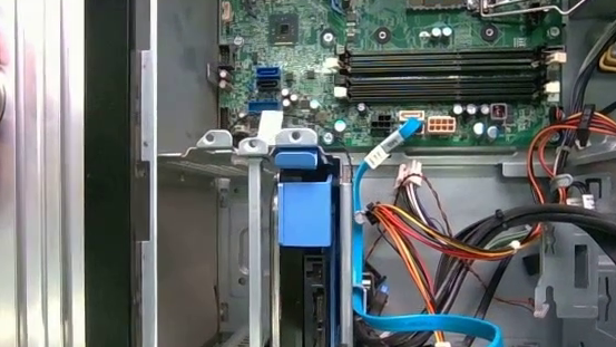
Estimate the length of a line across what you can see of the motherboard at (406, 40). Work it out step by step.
Physical span ≈ 24.7 cm
Edges: (220, 40), (561, 40)
Apparent span = 561 − 220 = 341 px
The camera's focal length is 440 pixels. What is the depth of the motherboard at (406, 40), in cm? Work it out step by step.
Distance from the camera = focal length × physical span ÷ apparent span = 440 × 24.7 ÷ 341 = 31.9 cm
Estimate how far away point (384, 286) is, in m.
0.321
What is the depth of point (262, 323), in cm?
19.0
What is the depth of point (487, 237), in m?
0.278
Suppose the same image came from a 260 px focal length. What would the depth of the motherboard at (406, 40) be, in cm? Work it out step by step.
Distance from the camera = focal length × physical span ÷ apparent span = 260 × 24.7 ÷ 341 = 18.8 cm
